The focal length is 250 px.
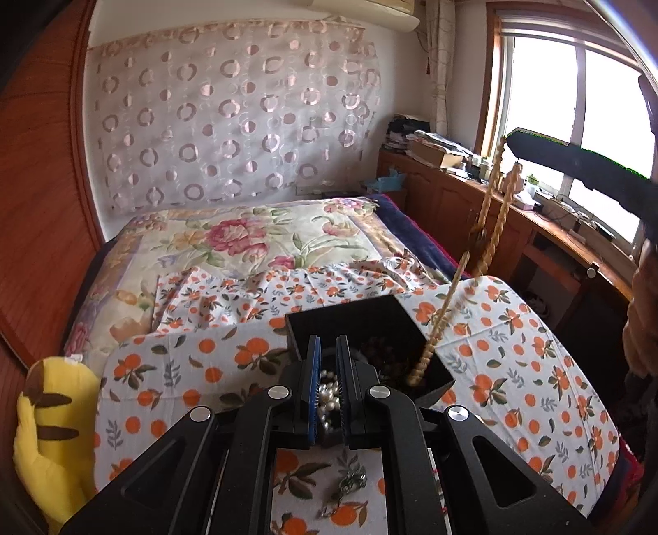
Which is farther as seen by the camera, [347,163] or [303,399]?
[347,163]

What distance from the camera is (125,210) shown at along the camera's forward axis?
147.7 centimetres

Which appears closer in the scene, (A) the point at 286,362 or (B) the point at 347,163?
(A) the point at 286,362

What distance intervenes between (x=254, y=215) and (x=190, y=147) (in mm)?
974

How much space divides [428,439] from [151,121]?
209.7cm

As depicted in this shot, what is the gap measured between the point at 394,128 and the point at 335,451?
90.46 inches

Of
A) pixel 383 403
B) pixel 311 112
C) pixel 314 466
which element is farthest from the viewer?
pixel 311 112

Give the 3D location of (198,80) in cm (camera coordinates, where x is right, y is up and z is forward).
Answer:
(-91.2, 139.5, 117.4)

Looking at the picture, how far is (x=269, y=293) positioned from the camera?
0.737 m

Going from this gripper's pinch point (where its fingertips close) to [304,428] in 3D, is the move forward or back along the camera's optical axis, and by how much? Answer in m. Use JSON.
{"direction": "back", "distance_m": 0.063}

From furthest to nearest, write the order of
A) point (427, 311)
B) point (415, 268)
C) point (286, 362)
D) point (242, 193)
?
point (242, 193) > point (415, 268) > point (427, 311) > point (286, 362)

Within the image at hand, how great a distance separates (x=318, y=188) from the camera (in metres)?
2.051

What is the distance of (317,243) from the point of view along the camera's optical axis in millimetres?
1005

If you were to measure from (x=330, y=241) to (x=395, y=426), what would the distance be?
97.6 cm

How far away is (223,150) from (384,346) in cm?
187.6

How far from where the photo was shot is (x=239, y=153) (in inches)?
65.09

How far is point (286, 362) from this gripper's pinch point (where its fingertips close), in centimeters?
15.5

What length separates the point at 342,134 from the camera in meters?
1.815

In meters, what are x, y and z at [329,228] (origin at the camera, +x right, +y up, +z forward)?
(0.003, 0.229, 1.111)

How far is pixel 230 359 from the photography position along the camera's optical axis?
0.860 feet

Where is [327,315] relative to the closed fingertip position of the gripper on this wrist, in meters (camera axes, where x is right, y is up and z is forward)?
(-0.001, -0.003, 0.135)

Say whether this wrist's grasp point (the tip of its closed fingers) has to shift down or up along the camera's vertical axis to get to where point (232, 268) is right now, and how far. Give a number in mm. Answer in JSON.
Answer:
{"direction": "up", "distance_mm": 76}

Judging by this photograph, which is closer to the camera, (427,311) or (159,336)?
(159,336)

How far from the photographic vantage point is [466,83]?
4.419 ft

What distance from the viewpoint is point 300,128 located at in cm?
170.1

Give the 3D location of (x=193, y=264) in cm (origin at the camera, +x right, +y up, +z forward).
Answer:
(-48.8, 5.6, 82.4)

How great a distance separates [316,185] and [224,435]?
84.40 inches
